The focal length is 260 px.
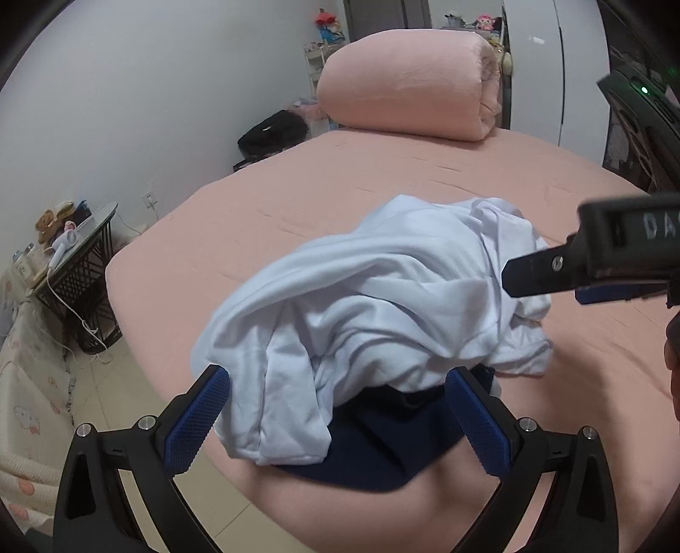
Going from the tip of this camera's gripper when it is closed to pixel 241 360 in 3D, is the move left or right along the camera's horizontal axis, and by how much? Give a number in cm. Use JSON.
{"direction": "left", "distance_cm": 4.1}

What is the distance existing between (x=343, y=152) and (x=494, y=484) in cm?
64.6

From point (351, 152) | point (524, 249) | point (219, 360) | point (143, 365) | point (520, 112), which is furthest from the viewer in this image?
point (520, 112)

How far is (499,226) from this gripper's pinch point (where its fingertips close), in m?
0.14

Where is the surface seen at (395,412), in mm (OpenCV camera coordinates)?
(31, 63, 121)

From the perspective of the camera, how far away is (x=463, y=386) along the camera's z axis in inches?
3.46

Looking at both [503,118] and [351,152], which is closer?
[351,152]

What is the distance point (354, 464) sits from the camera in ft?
0.38

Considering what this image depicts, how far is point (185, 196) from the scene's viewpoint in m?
1.41

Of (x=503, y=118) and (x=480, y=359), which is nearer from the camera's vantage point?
(x=480, y=359)

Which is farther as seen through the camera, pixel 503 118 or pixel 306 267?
pixel 503 118

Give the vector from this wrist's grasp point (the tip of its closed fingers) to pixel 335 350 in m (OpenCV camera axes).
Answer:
(0.000, -0.008, -0.019)

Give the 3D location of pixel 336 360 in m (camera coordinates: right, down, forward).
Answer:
(0.000, 0.031, 0.111)

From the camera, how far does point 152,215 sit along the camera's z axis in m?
1.27

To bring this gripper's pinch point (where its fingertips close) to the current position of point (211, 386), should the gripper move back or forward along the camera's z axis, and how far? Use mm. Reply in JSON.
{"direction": "back", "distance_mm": 42}

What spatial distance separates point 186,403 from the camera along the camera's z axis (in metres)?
0.07

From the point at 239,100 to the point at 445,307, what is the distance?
1.97 m

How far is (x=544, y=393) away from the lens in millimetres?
137

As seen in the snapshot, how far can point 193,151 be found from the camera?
1314 mm

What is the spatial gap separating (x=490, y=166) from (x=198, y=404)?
65.6cm

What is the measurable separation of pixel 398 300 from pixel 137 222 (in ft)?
5.52

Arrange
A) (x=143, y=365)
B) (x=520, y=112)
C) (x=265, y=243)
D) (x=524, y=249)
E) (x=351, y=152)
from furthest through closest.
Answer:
(x=520, y=112) → (x=351, y=152) → (x=265, y=243) → (x=143, y=365) → (x=524, y=249)

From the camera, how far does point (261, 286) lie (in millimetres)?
123

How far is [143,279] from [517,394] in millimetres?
451

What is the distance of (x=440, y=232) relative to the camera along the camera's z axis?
0.13 metres

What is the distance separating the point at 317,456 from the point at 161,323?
0.734 ft

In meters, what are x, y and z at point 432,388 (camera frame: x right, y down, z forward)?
(0.049, 0.050, 0.120)
